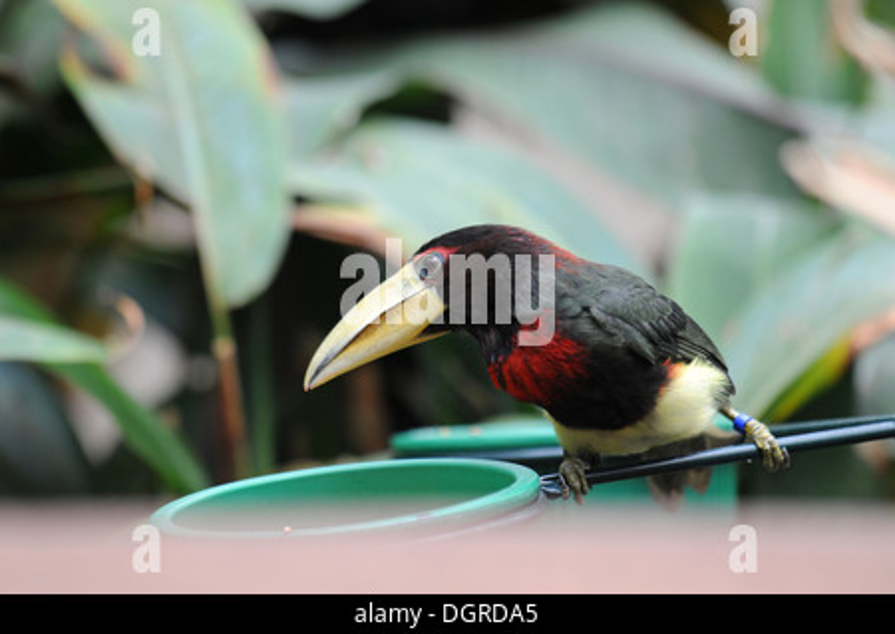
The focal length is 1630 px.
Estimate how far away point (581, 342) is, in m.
0.661
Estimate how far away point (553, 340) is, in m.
0.650
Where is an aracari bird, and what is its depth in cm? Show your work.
Location: (559, 348)
Edge pixels: (380, 285), (786, 456)
Apparent span = sqrt((786 - 380)**2 + (456 - 285)**2) = 441 px
Physical span ~ 17.9 cm
Depth = focal length * physical span / apparent span = 1630 * 17.9 / 441 = 66.2 cm
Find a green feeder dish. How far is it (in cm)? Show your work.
Location: (358, 499)
Edge pixels: (152, 519), (537, 487)
Apparent span = sqrt((537 - 152)**2 + (519 - 487)**2) = 386 px
Physical span ~ 15.6 cm
Depth = focal length * physical span / apparent span = 1630 * 15.6 / 386 = 65.9 cm
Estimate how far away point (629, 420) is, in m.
0.701
